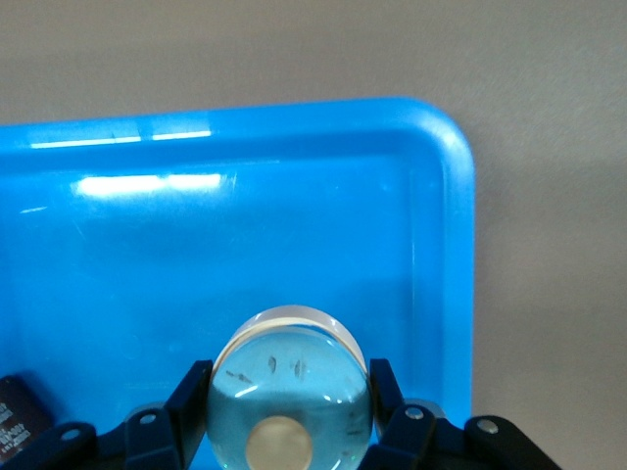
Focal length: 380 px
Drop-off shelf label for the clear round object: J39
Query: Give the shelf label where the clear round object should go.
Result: The clear round object should go to shelf J39.
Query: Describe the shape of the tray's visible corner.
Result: The tray's visible corner is rounded.
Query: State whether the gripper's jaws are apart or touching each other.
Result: The gripper's jaws are apart, with a round, see-through object between them.
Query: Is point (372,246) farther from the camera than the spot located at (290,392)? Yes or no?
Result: Yes.
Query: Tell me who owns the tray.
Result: I can't tell who owns the tray from a photo.
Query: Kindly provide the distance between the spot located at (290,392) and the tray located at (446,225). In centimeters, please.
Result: 10.2 cm.
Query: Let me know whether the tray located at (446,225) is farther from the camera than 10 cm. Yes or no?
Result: Yes.
